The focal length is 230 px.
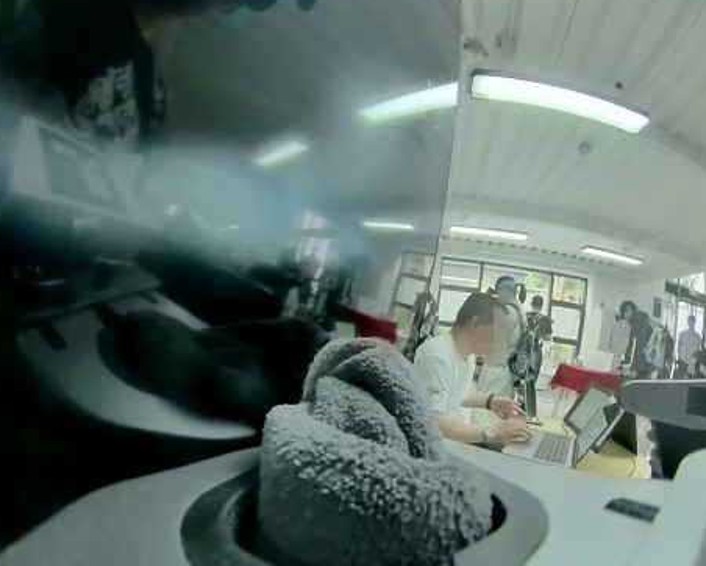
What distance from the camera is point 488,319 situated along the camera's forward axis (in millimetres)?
853

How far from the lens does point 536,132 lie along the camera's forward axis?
173.8 cm

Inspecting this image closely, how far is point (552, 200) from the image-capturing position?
8.632 ft

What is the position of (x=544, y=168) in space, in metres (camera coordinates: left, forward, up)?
(-2.085, 2.141, 1.368)

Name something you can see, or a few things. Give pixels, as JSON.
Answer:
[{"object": "cloth", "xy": [364, 507]}, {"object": "screen", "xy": [177, 241]}]

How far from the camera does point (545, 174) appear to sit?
7.318 feet

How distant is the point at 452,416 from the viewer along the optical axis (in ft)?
2.361

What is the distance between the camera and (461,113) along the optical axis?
184.3cm

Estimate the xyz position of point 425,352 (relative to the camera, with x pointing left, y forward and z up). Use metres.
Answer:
(-0.273, 0.835, -0.256)

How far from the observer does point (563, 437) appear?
560 millimetres

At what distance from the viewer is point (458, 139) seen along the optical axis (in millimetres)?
2192

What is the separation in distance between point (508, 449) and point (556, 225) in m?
3.690
